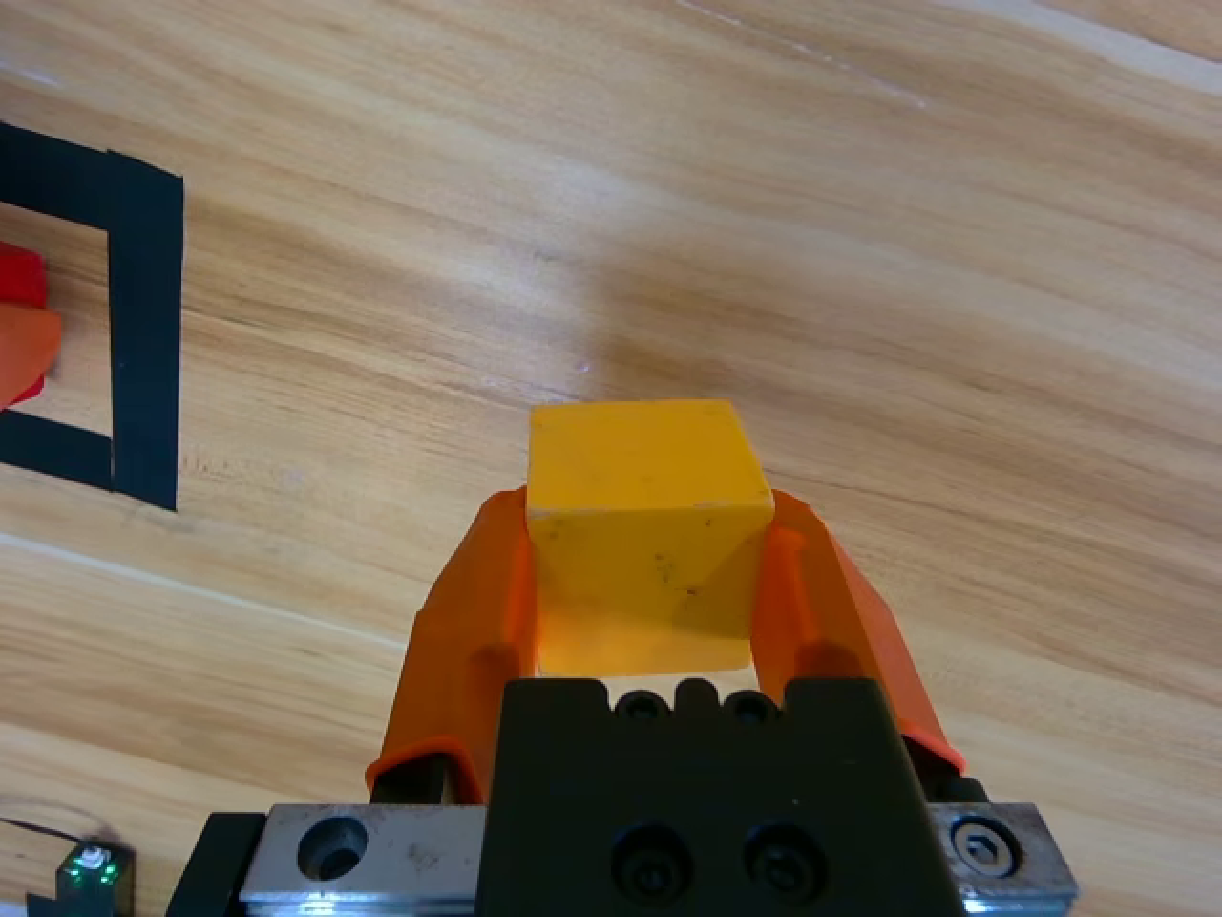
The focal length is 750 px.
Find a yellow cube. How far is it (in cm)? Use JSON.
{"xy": [646, 491], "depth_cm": 12.5}
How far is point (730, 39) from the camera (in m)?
0.164
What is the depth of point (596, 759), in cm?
7.2
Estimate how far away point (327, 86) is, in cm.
17.5
